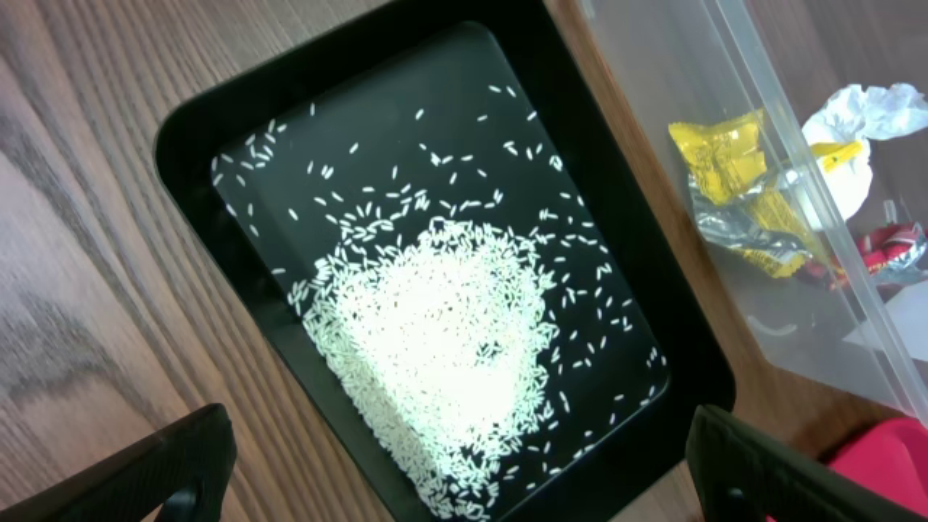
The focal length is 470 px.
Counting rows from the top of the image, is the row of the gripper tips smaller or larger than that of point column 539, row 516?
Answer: smaller
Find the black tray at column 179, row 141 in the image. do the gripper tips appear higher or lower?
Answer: lower
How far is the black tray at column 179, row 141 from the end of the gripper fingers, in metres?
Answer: about 0.176 m
